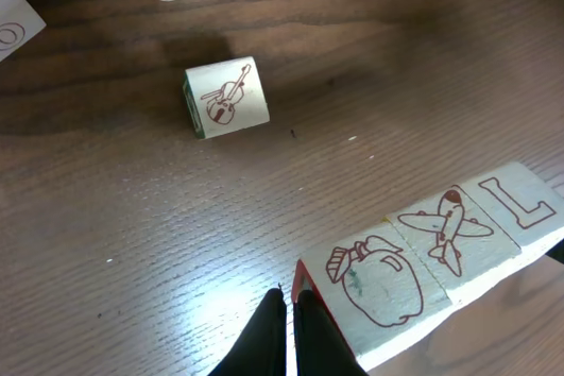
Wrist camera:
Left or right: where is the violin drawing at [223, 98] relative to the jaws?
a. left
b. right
a.
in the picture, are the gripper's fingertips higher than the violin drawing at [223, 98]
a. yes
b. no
b.
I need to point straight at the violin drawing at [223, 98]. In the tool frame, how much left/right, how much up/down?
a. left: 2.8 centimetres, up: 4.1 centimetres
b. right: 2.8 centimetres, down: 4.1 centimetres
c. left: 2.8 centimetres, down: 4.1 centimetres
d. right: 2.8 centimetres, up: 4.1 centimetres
a.
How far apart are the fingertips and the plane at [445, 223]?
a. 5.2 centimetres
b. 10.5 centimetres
a.
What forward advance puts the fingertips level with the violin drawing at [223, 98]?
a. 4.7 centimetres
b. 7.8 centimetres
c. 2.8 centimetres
b.
